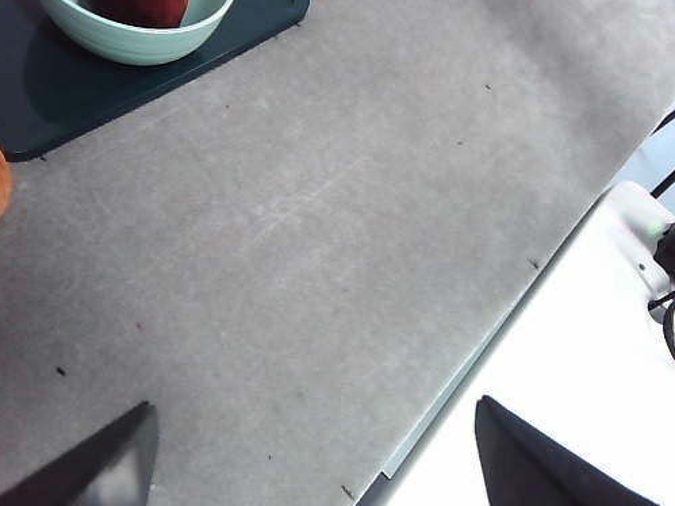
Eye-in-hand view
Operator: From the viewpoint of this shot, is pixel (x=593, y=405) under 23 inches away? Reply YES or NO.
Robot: YES
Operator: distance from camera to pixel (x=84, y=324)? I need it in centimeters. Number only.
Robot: 31.0
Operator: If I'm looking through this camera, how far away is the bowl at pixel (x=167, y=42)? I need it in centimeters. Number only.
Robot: 34.6
